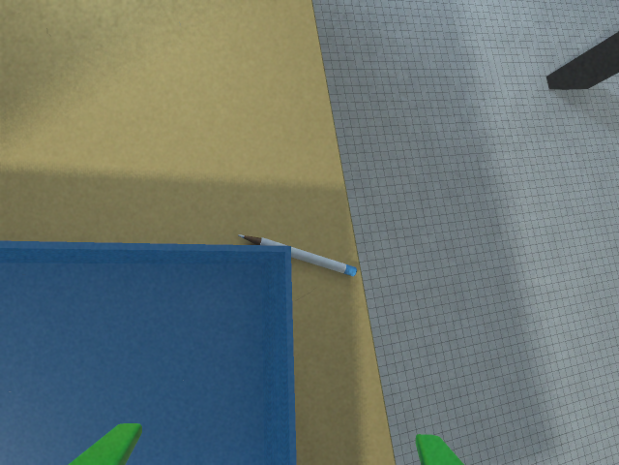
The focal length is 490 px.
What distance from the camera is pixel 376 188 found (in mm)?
1263

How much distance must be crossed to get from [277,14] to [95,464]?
44.2cm

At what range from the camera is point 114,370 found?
368 mm

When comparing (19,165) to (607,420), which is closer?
(19,165)

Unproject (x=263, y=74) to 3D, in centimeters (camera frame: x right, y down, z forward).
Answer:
(-4.3, -14.7, 45.4)

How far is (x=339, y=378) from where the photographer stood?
0.42m

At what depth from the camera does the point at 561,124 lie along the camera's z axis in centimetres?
151.0

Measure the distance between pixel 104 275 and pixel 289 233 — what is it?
0.15m

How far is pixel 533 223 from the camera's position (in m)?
1.41

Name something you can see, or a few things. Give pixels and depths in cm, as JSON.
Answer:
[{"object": "pen", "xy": [307, 256], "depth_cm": 42.7}, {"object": "bin", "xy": [147, 352], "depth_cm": 37.7}]

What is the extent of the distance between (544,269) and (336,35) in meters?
0.87

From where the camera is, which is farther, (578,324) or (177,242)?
(578,324)

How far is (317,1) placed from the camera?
1308 mm

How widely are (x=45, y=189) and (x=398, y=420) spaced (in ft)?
3.34

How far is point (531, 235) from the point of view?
139.5cm

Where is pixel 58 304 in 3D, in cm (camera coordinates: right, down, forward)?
(-18.7, 5.4, 36.4)

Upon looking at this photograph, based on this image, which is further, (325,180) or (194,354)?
(325,180)

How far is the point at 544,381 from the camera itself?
132.0 centimetres
